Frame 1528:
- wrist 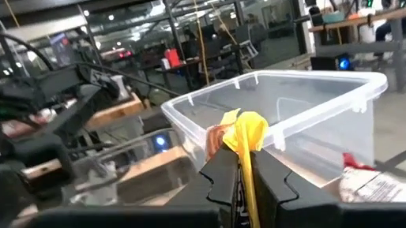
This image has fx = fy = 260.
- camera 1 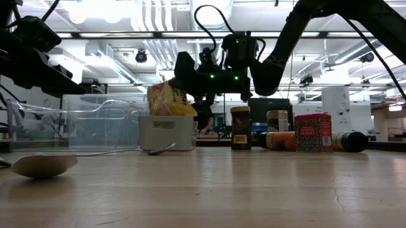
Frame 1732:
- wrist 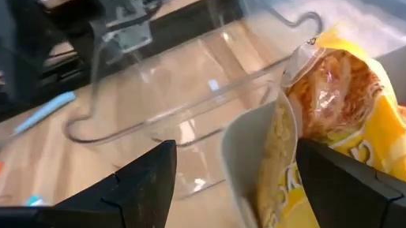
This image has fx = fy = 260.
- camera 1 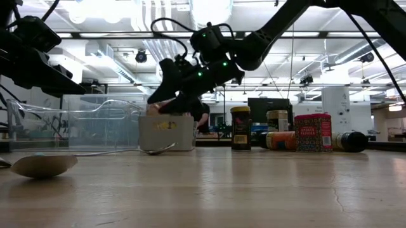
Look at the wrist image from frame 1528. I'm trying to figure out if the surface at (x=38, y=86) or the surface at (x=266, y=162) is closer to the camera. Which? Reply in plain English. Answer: The surface at (x=266, y=162) is nearer the lens.
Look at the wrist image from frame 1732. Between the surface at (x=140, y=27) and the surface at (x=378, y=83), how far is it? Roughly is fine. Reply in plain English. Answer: Close to 0.4 metres.
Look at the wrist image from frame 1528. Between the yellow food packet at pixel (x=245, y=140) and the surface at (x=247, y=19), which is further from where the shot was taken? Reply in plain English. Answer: My answer is the surface at (x=247, y=19).
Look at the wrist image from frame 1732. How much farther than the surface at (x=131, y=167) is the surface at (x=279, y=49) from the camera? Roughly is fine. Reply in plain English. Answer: by 0.2 metres
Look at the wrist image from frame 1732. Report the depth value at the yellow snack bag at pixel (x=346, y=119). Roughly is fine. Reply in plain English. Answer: Somewhere near 0.1 metres.
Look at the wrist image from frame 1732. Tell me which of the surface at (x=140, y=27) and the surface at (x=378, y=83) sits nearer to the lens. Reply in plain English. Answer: That's the surface at (x=378, y=83).
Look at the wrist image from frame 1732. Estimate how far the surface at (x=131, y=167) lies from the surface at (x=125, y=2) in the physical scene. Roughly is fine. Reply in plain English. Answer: That's roughly 0.3 metres.
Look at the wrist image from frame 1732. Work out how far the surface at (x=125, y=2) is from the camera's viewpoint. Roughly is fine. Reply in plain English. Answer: Looks like 0.4 metres.
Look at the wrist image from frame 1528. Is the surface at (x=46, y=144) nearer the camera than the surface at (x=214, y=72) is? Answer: Yes.
